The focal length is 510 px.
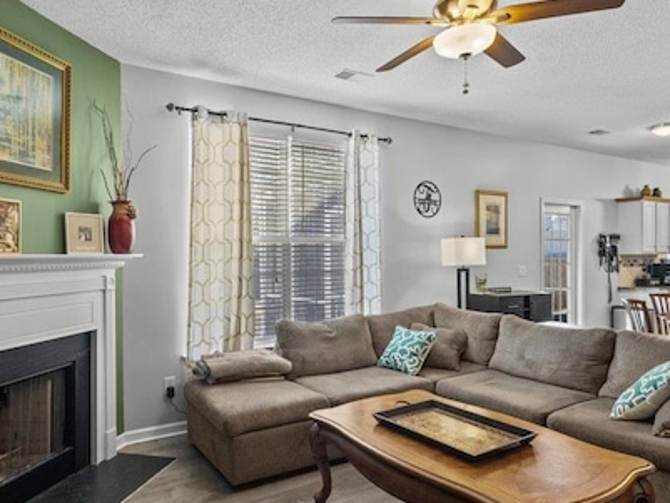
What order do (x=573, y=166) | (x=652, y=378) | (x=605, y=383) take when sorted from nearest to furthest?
(x=652, y=378)
(x=605, y=383)
(x=573, y=166)

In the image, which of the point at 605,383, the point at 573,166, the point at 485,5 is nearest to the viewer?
the point at 485,5

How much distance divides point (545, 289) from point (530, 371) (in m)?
3.15

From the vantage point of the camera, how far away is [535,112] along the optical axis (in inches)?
200

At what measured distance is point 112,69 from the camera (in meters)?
3.59

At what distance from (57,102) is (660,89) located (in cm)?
463

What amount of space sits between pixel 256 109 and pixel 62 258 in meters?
2.09

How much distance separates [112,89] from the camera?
11.8 feet

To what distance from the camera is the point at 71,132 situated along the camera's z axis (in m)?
3.20

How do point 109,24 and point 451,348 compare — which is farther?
point 451,348

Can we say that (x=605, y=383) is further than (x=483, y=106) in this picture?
No

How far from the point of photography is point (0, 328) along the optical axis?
257cm

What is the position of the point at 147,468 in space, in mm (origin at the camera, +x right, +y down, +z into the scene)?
(-1209, 1399, 3209)

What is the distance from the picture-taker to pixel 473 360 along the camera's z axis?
4280 millimetres

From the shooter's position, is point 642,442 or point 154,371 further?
point 154,371

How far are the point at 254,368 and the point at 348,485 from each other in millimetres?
1022

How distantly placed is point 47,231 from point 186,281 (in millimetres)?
1158

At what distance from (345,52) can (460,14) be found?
1.27 meters

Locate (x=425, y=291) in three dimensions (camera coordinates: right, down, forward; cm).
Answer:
(95, 43, 542)

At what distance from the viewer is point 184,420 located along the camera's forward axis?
12.9ft

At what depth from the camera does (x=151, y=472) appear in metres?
3.17

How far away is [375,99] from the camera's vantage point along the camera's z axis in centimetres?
460

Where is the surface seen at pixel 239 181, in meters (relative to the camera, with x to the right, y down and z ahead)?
(-0.78, -0.57, 4.08)
